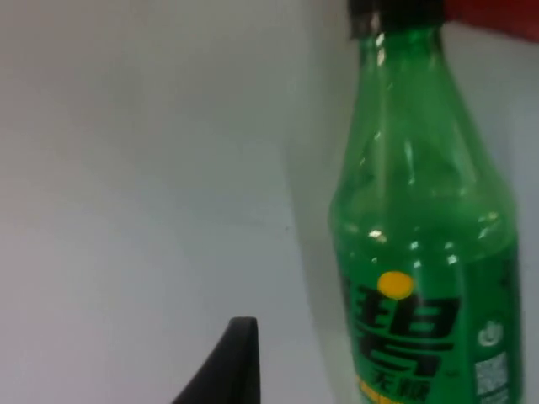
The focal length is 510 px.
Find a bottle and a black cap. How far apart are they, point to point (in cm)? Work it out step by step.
Bottle: pixel (424, 216), depth ≈ 16.4 cm
Black cap: pixel (373, 17), depth ≈ 16.0 cm
Gap in the image plane ≈ 6.4 cm
Depth gap = 16.4 − 16.0 = 0.4 cm
Straight-line distance = √(gap in the image plane² + depth gap²) = √(6.4² + 0.4²) = 6.4 cm
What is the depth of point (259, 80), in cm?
19.1
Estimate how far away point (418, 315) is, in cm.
15.9
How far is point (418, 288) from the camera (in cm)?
15.7
